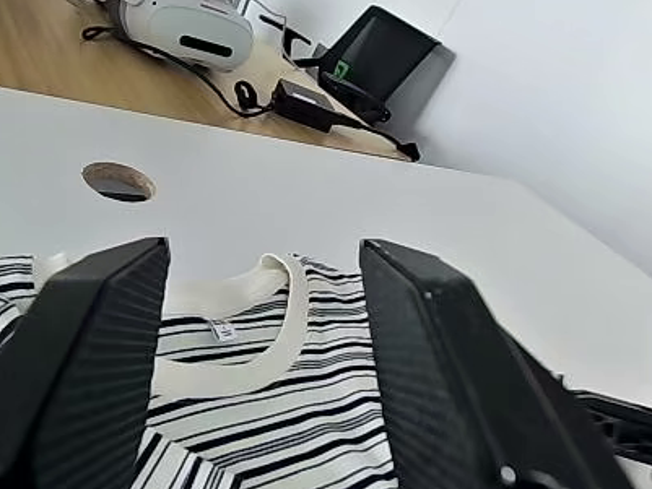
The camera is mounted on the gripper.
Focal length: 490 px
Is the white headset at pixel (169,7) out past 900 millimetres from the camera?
nope
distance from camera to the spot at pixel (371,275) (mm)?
~94 millimetres
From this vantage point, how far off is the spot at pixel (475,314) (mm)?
~69 millimetres
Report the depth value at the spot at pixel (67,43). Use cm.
~52.7 centimetres
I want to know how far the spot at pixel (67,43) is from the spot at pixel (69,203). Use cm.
~33.4 centimetres
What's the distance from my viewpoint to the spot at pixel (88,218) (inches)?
~11.6 inches
